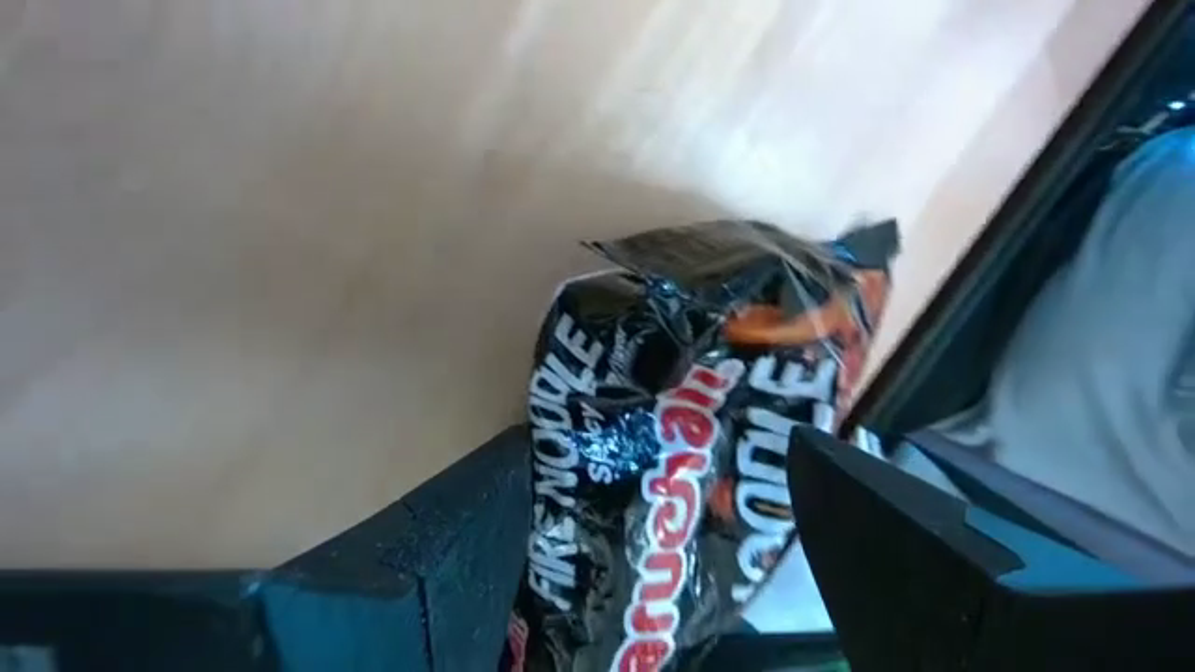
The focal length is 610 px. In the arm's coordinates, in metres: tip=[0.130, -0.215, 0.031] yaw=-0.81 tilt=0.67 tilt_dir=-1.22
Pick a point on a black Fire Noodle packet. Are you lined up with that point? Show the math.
Black Fire Noodle packet: at (702, 344)
Going straight down, the gripper lands at: (658, 447)
Error right in the picture ≈ 0.009 m
Error up in the picture ≈ 0.019 m
Picture right, in the arm's axes = (cos(yaw), sin(yaw)) = (cos(-0.81), sin(-0.81)) = (0.689, -0.724)
Picture up, in the arm's axes = (-sin(yaw), cos(yaw)) = (0.724, 0.689)
Move = error right × picture right + error up × picture up = 0.009 × (0.689, -0.724) + 0.019 × (0.724, 0.689) = (0.020, 0.007) m
New position = tip + move = (0.130, -0.215) + (0.020, 0.007) = (0.150, -0.208) m
Length of the move = √(0.020² + 0.007²) = 0.021 m
Lined up (within 0.02 m)? 0.021 ≥ 0.02, so no
